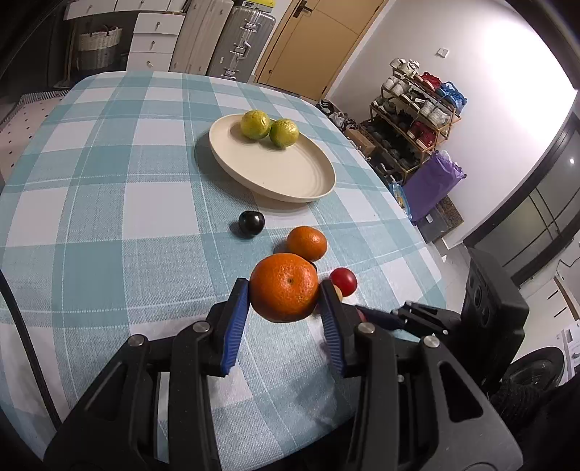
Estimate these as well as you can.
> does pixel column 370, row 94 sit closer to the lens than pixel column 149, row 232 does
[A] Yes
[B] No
B
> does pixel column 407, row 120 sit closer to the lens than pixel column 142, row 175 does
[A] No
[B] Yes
A
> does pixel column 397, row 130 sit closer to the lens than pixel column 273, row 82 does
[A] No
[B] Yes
B
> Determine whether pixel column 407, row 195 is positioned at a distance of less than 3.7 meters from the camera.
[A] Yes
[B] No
A
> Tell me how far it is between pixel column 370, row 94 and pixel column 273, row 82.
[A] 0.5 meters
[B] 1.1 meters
B
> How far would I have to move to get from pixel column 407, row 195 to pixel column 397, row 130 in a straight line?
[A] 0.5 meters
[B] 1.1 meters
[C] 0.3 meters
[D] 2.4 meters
A
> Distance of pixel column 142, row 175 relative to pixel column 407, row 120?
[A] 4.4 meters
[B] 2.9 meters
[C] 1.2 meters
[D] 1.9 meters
D
